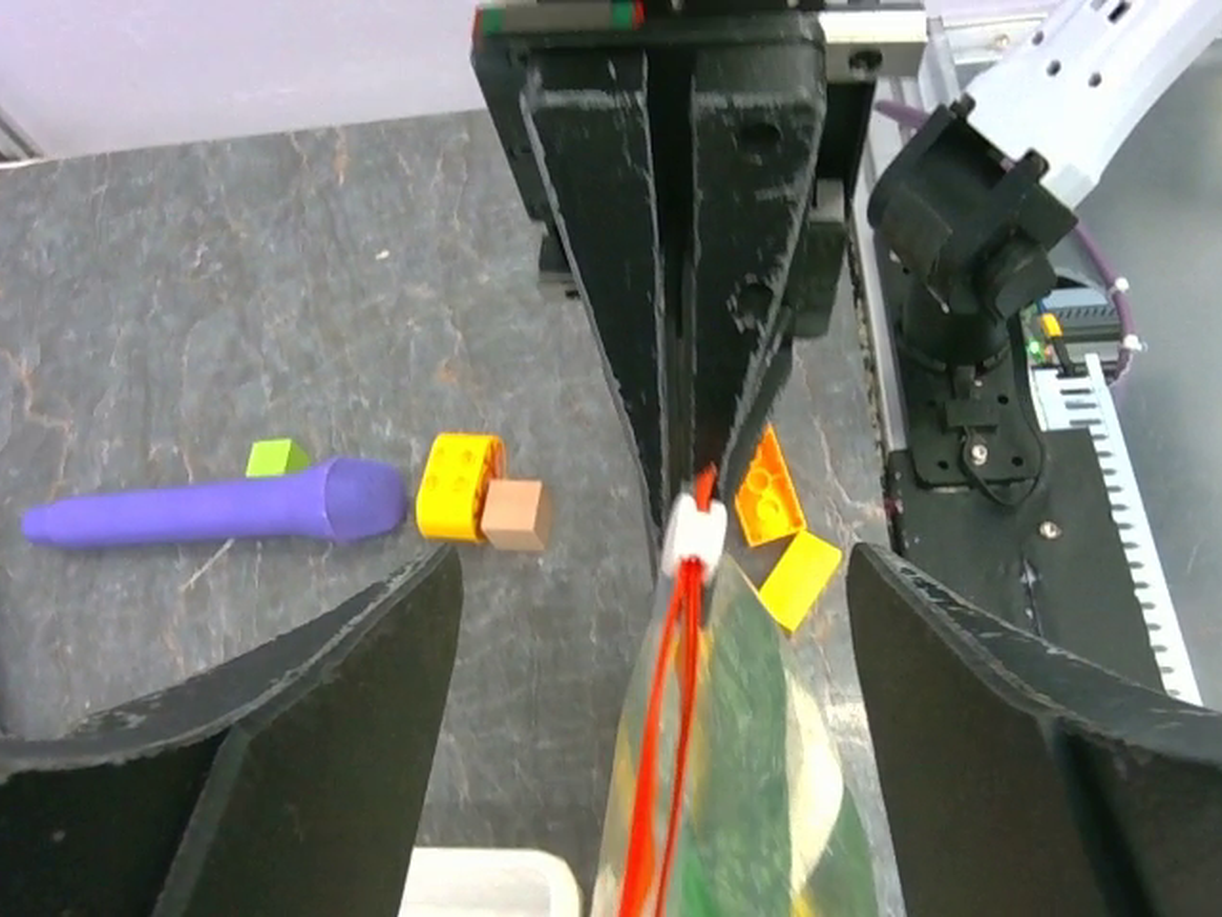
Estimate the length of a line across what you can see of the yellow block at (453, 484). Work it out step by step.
Physical size ≈ 3.7 cm
Edge pixels: (422, 476), (485, 493)
Size in the image = sqrt((485 - 422)^2 + (493 - 476)^2) = 65 px
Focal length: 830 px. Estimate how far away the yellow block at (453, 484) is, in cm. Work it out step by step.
Depth = focal length * physical size / size in the image = 830 * 3.7 / 65 = 47.2 cm
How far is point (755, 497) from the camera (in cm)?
44.6
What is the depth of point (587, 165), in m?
0.144
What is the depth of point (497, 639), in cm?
44.6
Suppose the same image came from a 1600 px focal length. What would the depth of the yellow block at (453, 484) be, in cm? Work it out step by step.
Depth = focal length * physical size / size in the image = 1600 * 3.7 / 65 = 91.1 cm
